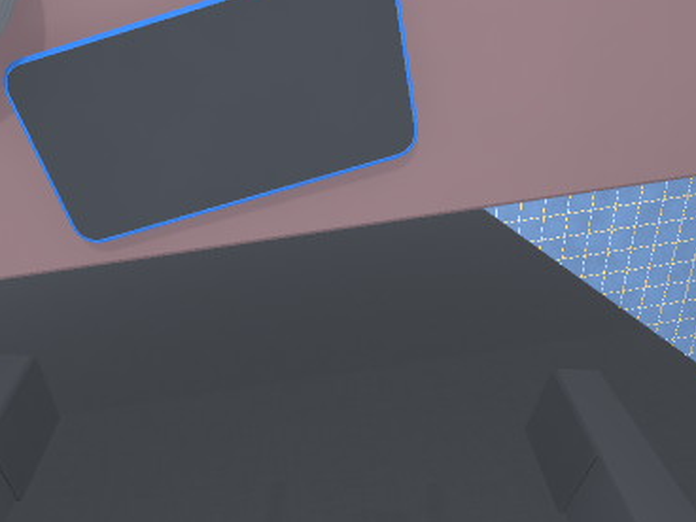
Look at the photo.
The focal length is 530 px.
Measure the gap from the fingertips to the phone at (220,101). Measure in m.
approx. 0.156 m
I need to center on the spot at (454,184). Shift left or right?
right
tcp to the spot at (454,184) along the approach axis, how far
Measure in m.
approx. 0.162 m
